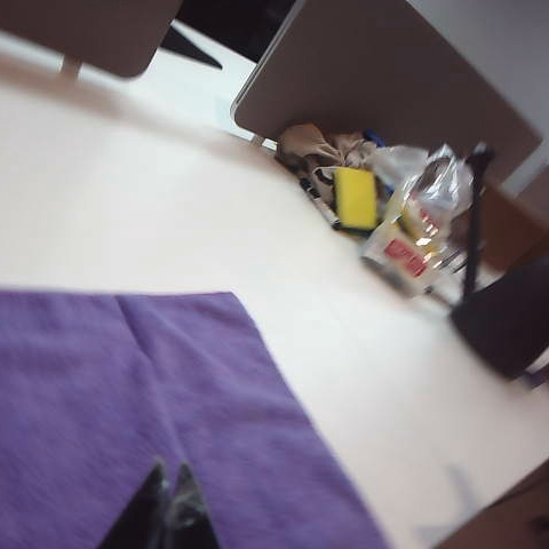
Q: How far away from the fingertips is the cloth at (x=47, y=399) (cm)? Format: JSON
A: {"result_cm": 22.8}
